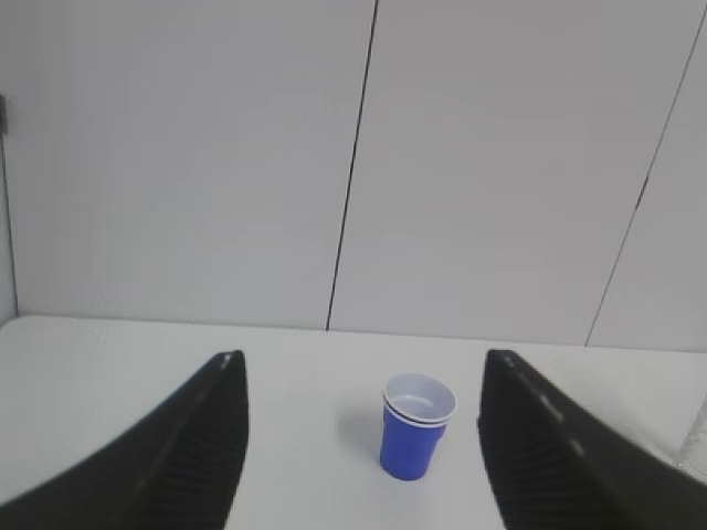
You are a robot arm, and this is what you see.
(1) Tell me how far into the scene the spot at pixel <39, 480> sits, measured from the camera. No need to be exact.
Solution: approx. 19 in
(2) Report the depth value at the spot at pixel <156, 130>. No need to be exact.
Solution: approx. 25 in
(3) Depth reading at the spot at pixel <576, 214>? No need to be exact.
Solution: approx. 29 in
